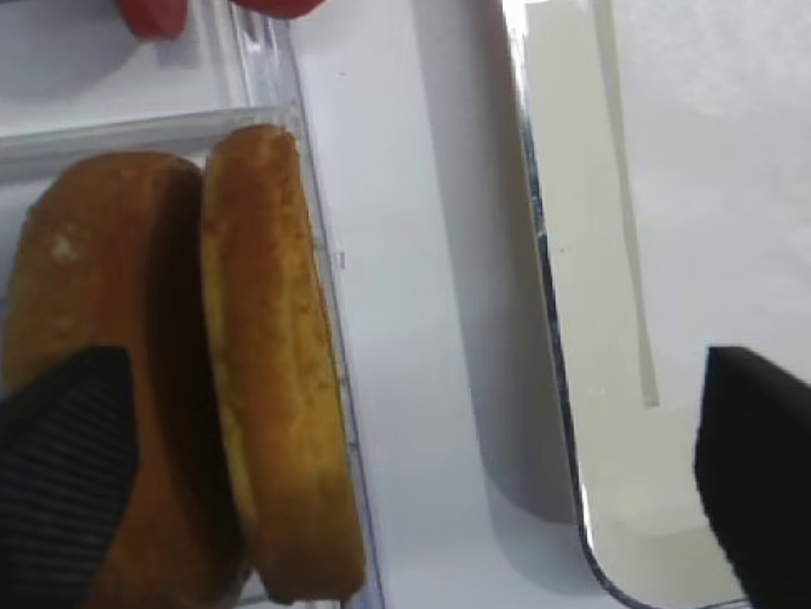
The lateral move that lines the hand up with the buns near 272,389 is 22 mm left.
